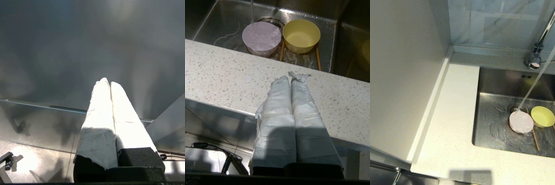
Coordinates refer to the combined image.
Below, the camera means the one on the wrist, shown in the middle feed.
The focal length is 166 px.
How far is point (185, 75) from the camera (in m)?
0.25
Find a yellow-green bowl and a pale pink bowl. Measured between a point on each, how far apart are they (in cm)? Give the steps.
Yellow-green bowl: pixel (301, 34), depth: about 56.4 cm
Pale pink bowl: pixel (261, 36), depth: about 52.1 cm
Difference across the image: about 13.5 cm
Depth difference = 56.4 - 52.1 = 4.3 cm
Total distance = sqrt(difference across the image^2 + depth difference^2) = sqrt(13.5^2 + 4.3^2) = 14.2 cm
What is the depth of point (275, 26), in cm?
52.7
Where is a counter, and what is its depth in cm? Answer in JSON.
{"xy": [210, 72], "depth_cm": 25.4}
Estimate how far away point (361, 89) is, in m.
0.24
